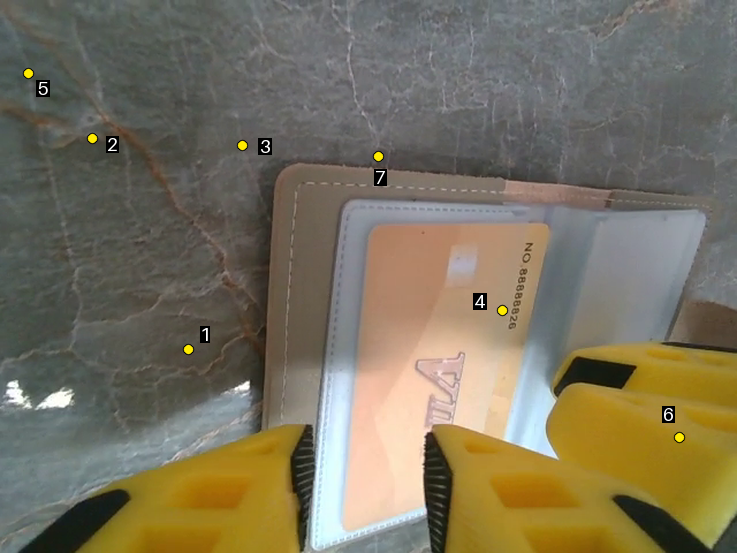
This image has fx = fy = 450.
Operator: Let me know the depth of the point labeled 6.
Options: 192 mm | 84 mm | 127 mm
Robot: 84 mm
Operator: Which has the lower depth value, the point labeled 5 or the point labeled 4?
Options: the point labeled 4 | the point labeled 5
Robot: the point labeled 5
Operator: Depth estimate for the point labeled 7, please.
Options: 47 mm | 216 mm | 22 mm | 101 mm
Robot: 101 mm
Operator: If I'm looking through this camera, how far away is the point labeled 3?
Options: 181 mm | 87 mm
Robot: 87 mm
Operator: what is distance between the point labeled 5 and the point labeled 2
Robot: 12 mm.
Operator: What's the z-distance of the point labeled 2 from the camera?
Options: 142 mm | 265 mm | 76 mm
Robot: 76 mm
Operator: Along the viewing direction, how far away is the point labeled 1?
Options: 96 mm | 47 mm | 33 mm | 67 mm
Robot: 96 mm
